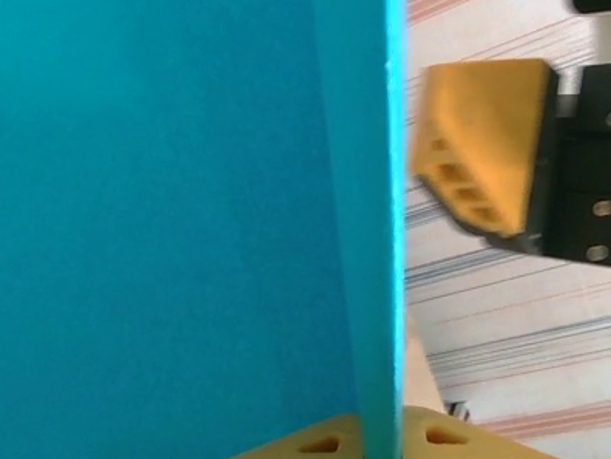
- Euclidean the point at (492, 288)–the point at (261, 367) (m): 0.63
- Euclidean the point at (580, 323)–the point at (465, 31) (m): 0.36
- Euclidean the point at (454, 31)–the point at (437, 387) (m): 0.44
